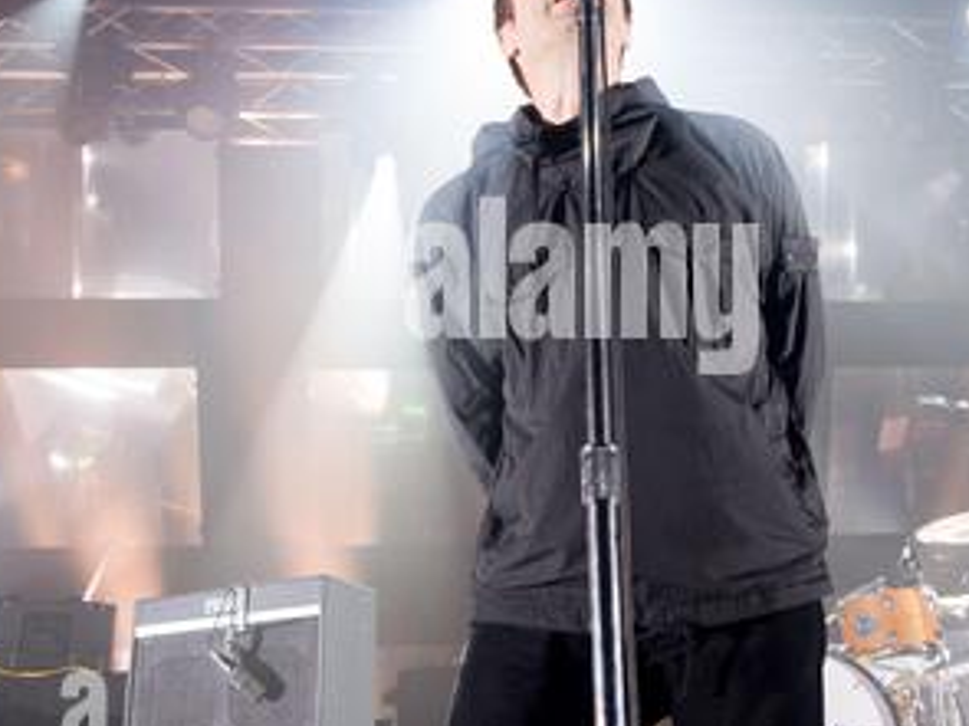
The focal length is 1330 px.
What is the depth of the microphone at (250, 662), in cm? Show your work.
Edge pixels: (238, 631), (275, 702)
Real span across the view ≈ 28.2 cm
Span in the image = sqrt((275 - 238)^2 + (702 - 631)^2) = 80 px
Depth = focal length * real span / span in the image = 1330 * 28.2 / 80 = 468.8 cm
